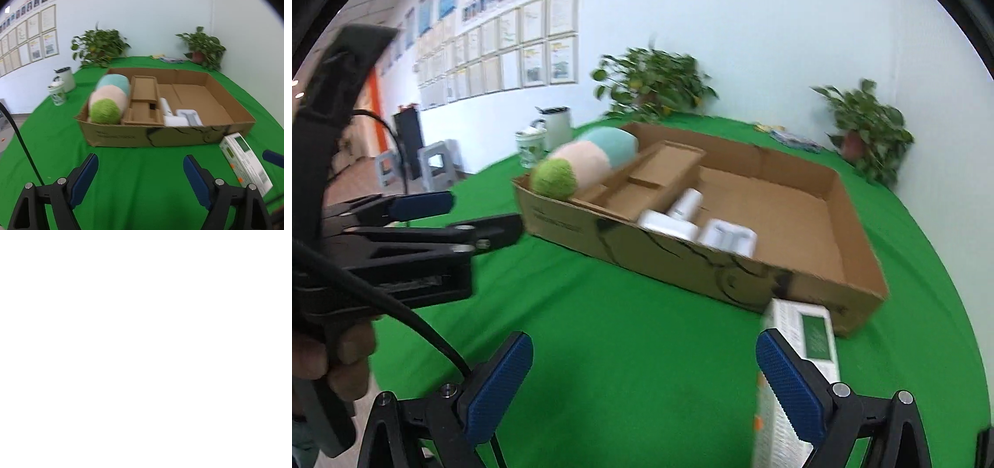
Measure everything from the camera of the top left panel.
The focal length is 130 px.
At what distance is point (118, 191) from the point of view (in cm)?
20.0

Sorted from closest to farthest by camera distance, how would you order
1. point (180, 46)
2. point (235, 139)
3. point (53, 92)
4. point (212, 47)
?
1. point (235, 139)
2. point (53, 92)
3. point (212, 47)
4. point (180, 46)

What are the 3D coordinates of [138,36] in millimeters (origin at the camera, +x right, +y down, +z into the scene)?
(-27, -752, 1054)

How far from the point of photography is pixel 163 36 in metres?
1.05

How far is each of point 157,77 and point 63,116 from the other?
403mm

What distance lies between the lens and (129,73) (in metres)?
0.51

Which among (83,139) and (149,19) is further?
(149,19)

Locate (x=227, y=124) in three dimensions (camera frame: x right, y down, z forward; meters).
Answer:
(0.193, 0.020, 0.240)

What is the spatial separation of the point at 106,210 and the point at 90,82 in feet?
1.98

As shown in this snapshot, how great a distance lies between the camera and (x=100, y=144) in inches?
10.50

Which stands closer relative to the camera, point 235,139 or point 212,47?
point 235,139

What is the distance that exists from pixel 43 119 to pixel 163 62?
945 millimetres

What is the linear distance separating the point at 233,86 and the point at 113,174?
0.87 meters

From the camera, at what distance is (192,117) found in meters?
0.33

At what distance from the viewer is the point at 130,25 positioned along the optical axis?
98.1 centimetres

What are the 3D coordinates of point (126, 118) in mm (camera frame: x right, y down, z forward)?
(-31, 7, 261)

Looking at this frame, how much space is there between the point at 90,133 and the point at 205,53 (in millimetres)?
1062

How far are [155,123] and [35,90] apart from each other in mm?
1932

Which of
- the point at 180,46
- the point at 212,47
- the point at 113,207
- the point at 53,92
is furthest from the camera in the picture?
the point at 180,46

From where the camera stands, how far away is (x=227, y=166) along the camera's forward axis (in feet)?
0.77

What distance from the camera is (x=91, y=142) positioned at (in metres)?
0.26

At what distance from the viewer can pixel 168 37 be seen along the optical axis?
1054mm
